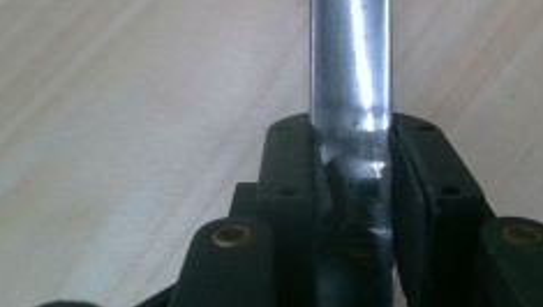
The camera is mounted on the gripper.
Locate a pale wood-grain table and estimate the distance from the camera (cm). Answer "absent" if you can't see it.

(21, 21), 12.5 cm

